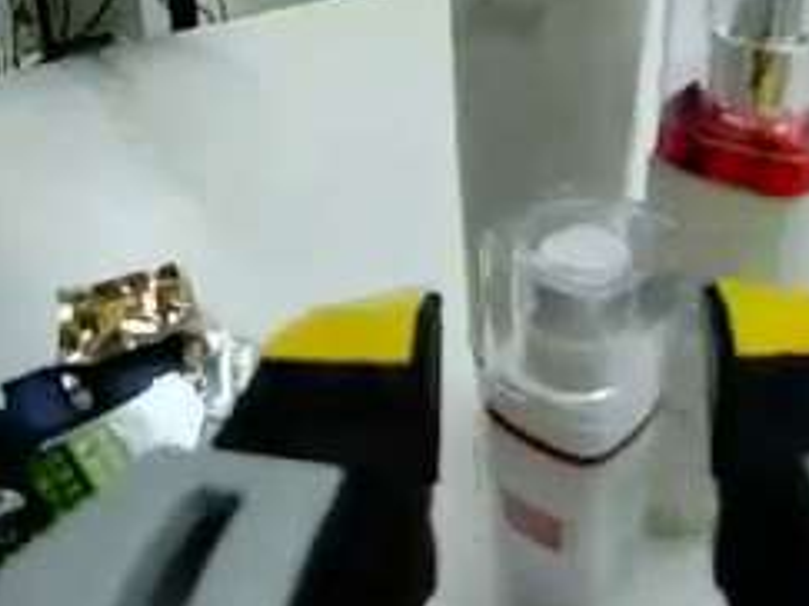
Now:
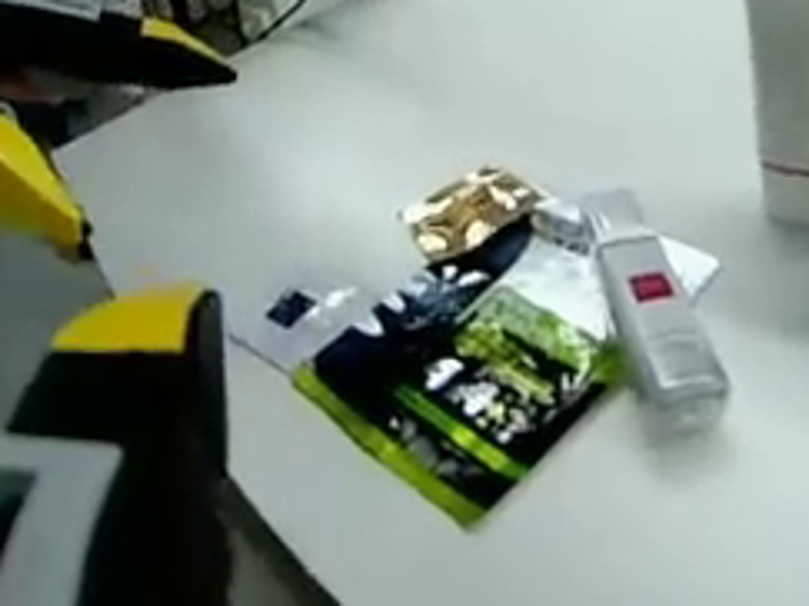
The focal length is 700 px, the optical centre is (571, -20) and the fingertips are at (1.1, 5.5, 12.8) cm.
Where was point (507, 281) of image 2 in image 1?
[116, 416]
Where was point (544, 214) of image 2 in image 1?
[203, 346]
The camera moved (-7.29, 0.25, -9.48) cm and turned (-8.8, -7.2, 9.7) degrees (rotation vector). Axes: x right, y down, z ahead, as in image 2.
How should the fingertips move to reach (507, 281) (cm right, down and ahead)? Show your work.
Match in image 1: (116, 416)
Lens distortion: too large to triangulate
Estimated depth: about 28.9 cm
Right of the camera: about -2.8 cm
Down from the camera: about 13.4 cm
Offset = (right, down, depth) - fingertips = (-2.8, 13.4, 28.9) - (1.1, 5.5, 12.8) = (-3.9, 7.9, 16.1) cm
If I closed now, would that point be between the fingertips? no
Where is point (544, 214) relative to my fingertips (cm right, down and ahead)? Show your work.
Match in image 1: (203, 346)
Lens distortion: too large to triangulate
Estimated depth: about 32.8 cm
Right of the camera: about -1.3 cm
Down from the camera: about 11.5 cm
Offset = (right, down, depth) - fingertips = (-1.3, 11.5, 32.8) - (1.1, 5.5, 12.8) = (-2.4, 6.0, 20.0) cm
If I closed now, would that point be between the fingertips? no
